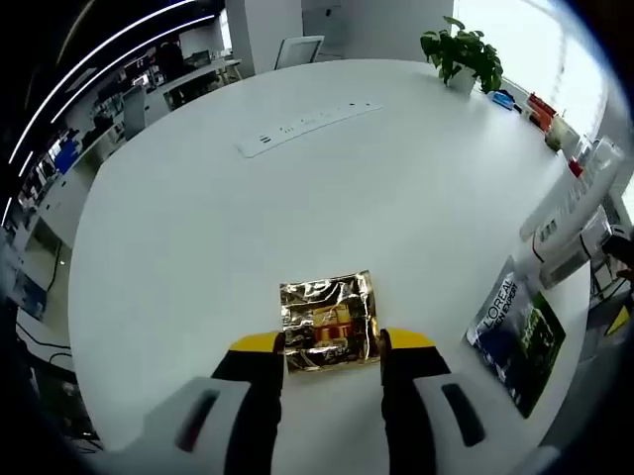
**Distance of the long white power strip at pixel (307, 127) from the lens?**
Estimated at 311mm.

**For this image, determine the depth of the round white table at pixel (198, 218).**
Roughly 213mm from the viewpoint.

**Next, the distance between the round white table at pixel (198, 218) and the long white power strip at pixel (307, 127).**
Looks like 222mm.

**Of the spot at (397, 174) and the spot at (225, 316), which one is farther from the camera?**
Farther: the spot at (397, 174)

